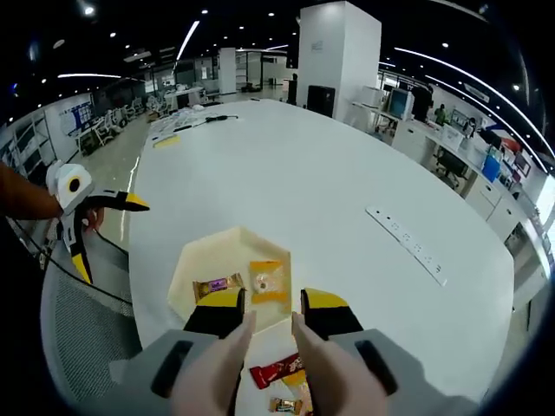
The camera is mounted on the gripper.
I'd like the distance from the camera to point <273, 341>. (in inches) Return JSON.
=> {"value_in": 8.8}
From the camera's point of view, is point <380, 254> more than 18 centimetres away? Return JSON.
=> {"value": true}
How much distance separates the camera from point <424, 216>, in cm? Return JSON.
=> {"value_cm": 42.5}
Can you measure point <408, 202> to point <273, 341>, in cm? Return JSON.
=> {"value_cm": 54.0}
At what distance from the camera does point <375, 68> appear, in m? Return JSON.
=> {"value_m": 2.095}
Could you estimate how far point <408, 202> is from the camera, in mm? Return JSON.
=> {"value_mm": 469}
